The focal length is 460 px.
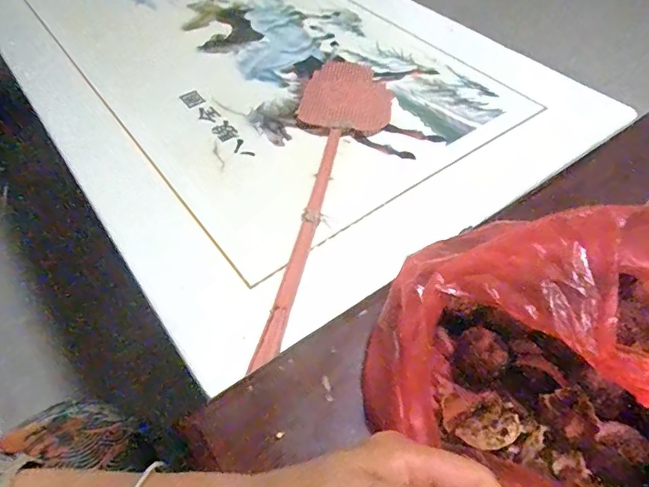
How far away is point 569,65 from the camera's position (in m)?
1.547

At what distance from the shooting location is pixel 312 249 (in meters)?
0.477

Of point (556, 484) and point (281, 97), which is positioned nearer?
point (556, 484)

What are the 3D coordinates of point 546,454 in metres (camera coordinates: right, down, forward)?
(0.130, 0.123, 0.269)

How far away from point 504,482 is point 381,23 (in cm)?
72.3

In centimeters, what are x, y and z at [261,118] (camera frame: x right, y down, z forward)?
(-8.4, -16.7, 61.5)

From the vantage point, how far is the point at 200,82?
2.190 feet

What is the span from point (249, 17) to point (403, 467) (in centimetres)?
77.5

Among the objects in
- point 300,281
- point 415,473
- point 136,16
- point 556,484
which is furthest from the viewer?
point 136,16

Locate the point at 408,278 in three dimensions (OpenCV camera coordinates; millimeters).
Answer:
(57, 23, 310)

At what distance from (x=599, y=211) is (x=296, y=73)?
540 mm

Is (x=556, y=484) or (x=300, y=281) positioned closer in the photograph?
(x=556, y=484)

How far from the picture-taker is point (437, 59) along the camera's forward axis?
0.697 m

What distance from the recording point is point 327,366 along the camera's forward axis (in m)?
0.323

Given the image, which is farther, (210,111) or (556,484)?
(210,111)

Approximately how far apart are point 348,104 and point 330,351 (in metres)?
0.394

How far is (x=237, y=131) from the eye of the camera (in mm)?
599

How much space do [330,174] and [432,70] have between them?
0.269 metres

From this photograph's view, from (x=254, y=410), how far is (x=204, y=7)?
2.479ft

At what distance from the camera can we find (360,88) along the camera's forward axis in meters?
0.646

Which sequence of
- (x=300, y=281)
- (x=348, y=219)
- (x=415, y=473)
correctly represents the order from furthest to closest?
1. (x=348, y=219)
2. (x=300, y=281)
3. (x=415, y=473)

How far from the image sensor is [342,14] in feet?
2.599

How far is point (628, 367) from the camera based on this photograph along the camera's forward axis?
188 millimetres
